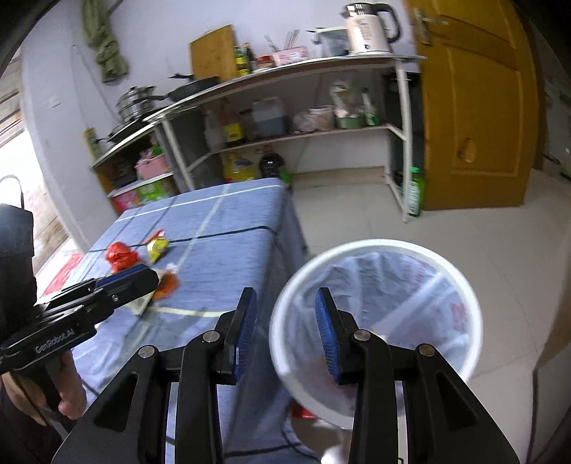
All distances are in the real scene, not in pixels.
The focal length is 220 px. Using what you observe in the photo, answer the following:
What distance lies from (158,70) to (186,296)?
1.556 m

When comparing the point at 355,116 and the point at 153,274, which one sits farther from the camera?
the point at 355,116

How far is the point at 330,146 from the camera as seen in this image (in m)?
1.177

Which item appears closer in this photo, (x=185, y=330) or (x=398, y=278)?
(x=185, y=330)

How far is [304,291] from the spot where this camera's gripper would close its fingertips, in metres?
0.150

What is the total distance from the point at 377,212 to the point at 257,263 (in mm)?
895

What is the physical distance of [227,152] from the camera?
3.989 feet

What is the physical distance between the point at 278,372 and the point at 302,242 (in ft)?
1.111

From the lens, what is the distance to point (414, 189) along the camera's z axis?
0.823 m

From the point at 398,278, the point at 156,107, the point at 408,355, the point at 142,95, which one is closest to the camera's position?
the point at 408,355

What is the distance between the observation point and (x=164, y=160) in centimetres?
89.9

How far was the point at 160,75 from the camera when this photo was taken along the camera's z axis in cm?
97.8

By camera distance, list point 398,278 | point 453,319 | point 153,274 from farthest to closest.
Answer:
point 398,278
point 453,319
point 153,274

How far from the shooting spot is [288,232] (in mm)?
420

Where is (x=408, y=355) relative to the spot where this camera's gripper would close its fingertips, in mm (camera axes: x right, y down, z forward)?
(47, 8, -62)

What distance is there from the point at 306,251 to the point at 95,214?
1386 mm

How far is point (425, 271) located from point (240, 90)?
1.021m

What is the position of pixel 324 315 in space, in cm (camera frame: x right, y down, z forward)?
(1.9, 3.5, 9.6)

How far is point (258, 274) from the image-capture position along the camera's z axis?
0.906ft

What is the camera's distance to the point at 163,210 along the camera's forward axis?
1.723 ft

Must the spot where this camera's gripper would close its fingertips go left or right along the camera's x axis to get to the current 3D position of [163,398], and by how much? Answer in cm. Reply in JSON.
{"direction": "left", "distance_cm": 4.4}

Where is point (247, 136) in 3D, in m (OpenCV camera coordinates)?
(-0.201, -0.567, 1.103)

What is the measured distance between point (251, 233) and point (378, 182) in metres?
1.132

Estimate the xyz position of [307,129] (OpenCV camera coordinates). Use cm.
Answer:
(11.4, -54.2, 98.1)

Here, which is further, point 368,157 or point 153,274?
point 368,157

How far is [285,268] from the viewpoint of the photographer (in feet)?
1.207

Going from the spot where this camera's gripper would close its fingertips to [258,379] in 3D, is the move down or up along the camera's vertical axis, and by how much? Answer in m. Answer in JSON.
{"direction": "down", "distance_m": 0.114}
